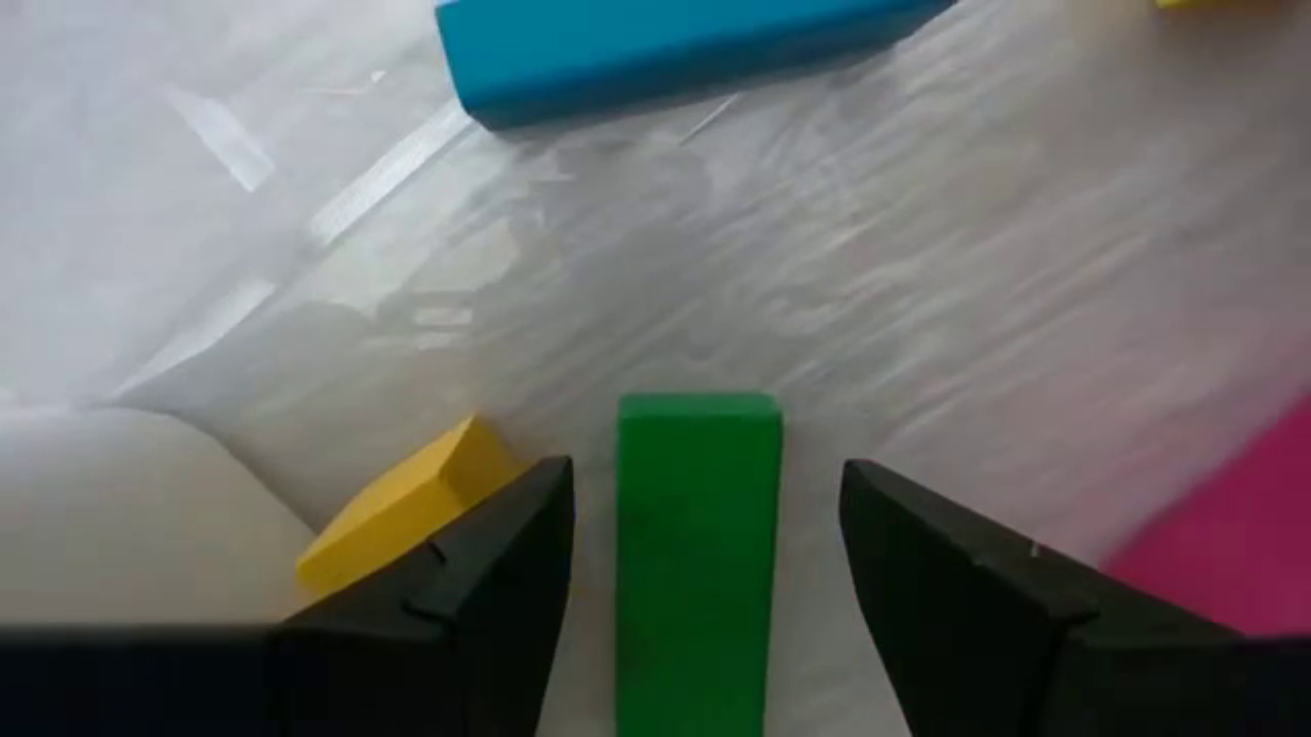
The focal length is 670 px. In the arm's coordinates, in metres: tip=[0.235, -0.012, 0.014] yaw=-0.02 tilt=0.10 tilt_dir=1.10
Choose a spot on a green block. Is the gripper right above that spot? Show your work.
Green block: at (697, 514)
Where the gripper would land: (711, 470)
Gap right in the image: about -0.002 m
Gap up in the image: about -0.008 m
Image right, in the arm's axes = (cos(yaw), sin(yaw)) = (cos(-0.02), sin(-0.02)) = (1.000, -0.020)
Image up, in the arm's axes = (-sin(yaw), cos(yaw)) = (0.020, 1.000)
Move = gap right * image right + gap up * image up = -0.002 * (1.000, -0.020) + (-0.008) * (0.020, 1.000) = (-0.002, -0.008) m
Target = tip + move = (0.235, -0.012) + (-0.002, -0.008) = (0.233, -0.020) m
Distance to move = sqrt((-0.002)^2 + (-0.008)^2) = 0.008 m
Lined up (within 0.02 m)? 0.008 < 0.02, so yes
